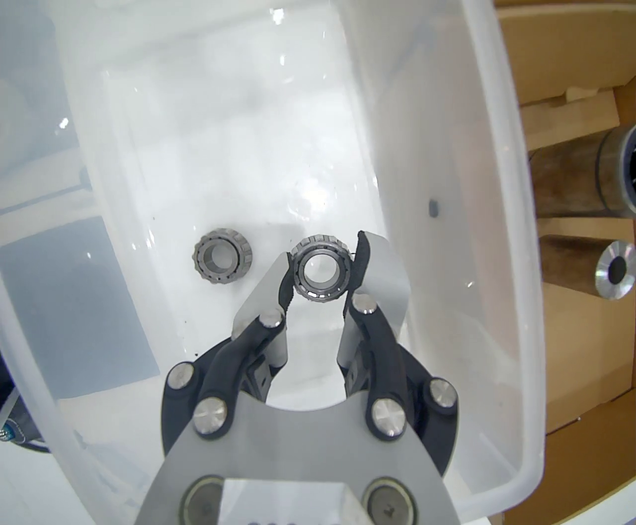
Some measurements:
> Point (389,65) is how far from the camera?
12cm
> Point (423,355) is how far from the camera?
18cm
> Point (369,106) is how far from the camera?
15cm
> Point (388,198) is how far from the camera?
16cm
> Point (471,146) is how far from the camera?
8cm
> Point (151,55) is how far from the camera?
15cm
